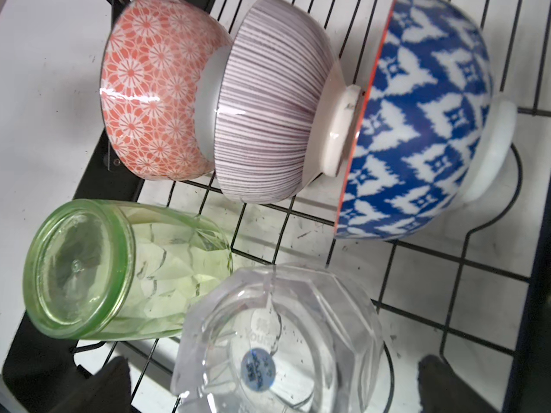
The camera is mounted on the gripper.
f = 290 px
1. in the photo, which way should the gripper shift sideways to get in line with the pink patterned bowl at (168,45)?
Left
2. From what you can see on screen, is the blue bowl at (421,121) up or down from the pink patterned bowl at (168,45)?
Down
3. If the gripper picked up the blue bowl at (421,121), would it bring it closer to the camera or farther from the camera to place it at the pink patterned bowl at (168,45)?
Farther
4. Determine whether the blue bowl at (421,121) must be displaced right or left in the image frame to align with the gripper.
Left
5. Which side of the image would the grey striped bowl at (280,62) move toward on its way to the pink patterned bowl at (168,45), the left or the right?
Left
